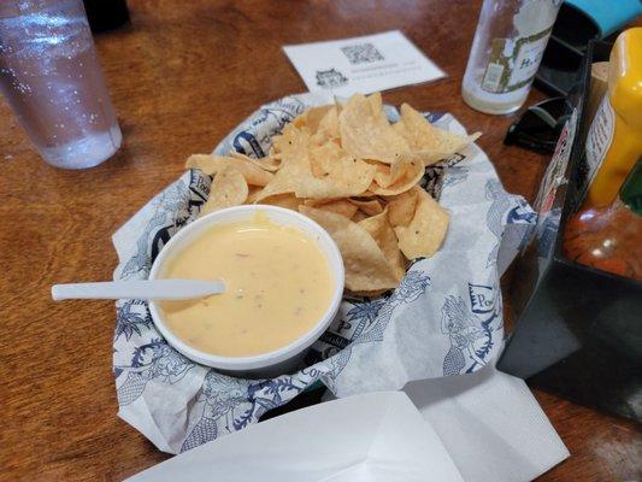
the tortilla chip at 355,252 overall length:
0.069 metres
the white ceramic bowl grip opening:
0.098 metres
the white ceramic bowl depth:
0.387 metres
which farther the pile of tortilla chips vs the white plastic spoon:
the pile of tortilla chips
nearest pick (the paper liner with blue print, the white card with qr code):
the paper liner with blue print
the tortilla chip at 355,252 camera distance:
0.449 metres
